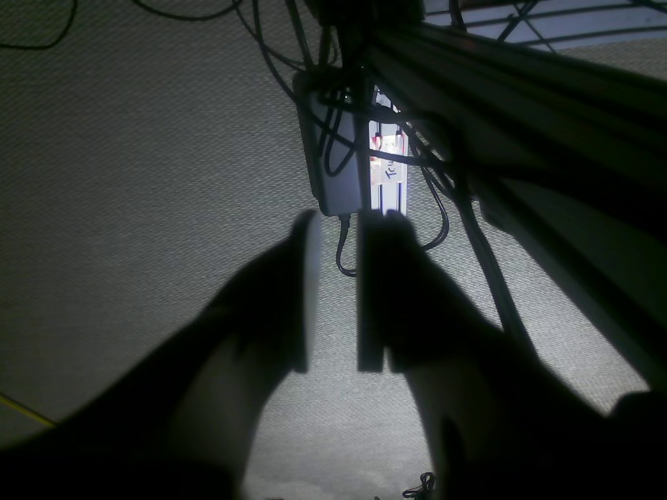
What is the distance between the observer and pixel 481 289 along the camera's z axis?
2.594 feet

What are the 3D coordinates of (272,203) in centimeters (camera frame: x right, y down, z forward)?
(-10.2, -7.9, 64.5)

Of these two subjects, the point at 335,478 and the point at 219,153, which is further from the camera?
the point at 335,478

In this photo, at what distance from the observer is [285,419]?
98.8 centimetres

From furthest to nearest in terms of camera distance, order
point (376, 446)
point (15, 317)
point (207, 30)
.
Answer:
point (376, 446), point (15, 317), point (207, 30)

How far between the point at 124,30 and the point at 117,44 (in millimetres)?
21

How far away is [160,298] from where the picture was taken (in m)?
0.750

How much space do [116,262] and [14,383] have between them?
18.27 inches

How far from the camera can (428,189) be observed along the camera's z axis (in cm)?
66.8

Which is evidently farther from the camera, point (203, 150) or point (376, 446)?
point (376, 446)

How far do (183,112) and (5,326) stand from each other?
1.997ft

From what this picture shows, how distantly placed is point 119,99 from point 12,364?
671 mm

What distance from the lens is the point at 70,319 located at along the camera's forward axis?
30.59 inches

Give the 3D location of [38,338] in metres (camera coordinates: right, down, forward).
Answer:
(-0.612, 0.185, 0.804)

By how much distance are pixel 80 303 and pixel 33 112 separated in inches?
14.23

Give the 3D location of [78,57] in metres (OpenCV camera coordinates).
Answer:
(-0.349, -0.264, 0.533)

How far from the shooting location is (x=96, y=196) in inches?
25.02

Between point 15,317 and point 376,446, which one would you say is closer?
point 15,317

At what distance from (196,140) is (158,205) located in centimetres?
13.7

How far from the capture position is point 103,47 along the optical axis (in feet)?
1.729

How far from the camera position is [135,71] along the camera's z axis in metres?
0.540

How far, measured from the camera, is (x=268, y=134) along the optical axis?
584 mm

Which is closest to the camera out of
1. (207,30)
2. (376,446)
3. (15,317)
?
(207,30)
